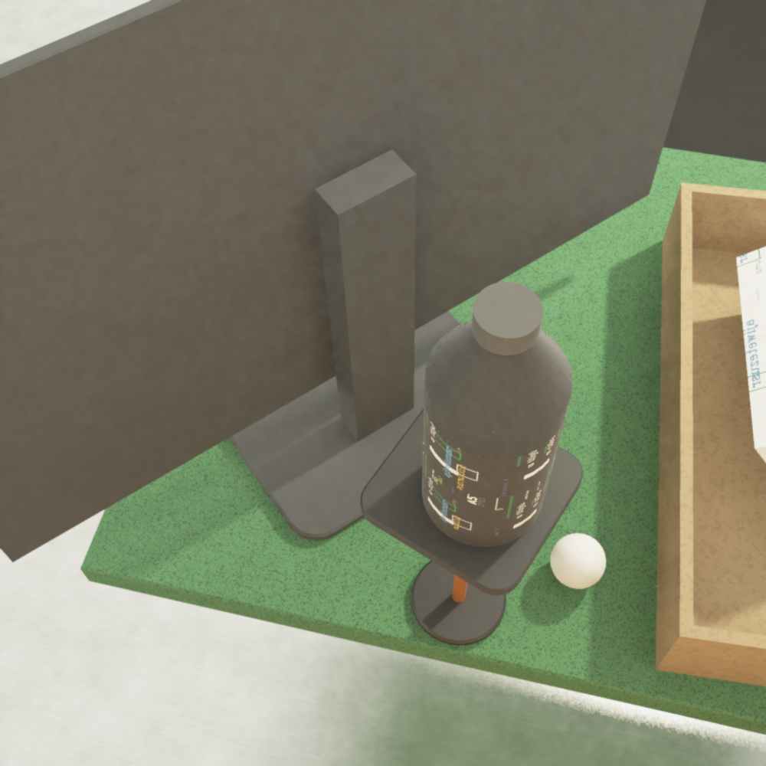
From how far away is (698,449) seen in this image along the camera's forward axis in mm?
803

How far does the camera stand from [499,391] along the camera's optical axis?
17.57 inches

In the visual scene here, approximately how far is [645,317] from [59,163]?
22.02 inches

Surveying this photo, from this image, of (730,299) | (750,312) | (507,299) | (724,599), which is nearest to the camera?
(507,299)

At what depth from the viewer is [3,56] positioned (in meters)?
2.280

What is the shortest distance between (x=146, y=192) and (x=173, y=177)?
0.016 m

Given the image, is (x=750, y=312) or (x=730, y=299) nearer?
(x=750, y=312)

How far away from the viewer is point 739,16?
1049 mm

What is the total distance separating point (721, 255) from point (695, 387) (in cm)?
14.7

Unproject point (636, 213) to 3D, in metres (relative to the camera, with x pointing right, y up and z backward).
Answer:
(0.237, 0.159, -0.940)

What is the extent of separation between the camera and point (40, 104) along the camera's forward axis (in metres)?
0.440

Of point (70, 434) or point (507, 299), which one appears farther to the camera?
point (70, 434)

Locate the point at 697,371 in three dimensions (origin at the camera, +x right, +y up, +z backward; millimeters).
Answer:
(264, 9, -842)

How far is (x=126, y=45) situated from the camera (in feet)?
1.457

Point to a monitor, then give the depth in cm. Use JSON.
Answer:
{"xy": [289, 225], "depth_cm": 60.1}

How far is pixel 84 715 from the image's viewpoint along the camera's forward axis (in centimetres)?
149.4

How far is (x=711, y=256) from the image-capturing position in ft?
2.977

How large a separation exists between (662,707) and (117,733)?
1005 mm
